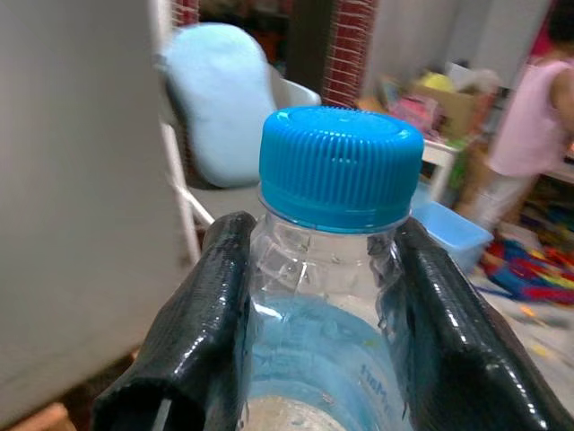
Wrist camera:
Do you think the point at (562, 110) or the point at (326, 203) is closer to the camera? The point at (326, 203)
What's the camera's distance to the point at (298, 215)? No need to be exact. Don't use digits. Sixty-nine millimetres
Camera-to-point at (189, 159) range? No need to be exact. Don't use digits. Nine hundred eighty-six millimetres
